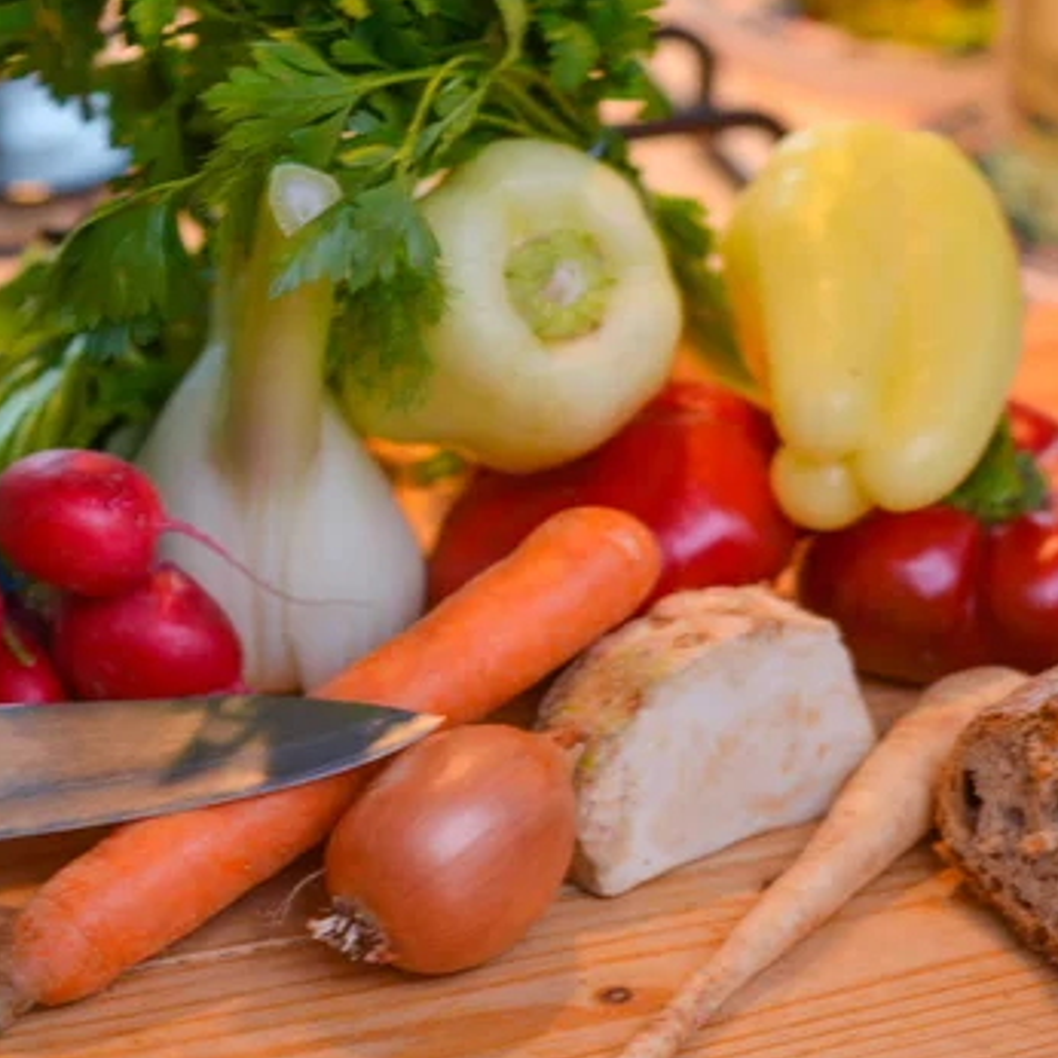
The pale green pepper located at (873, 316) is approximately 7.1 centimeters in width.
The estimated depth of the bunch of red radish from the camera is 69.2 centimeters.
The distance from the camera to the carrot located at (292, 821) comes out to 66.7 centimeters.
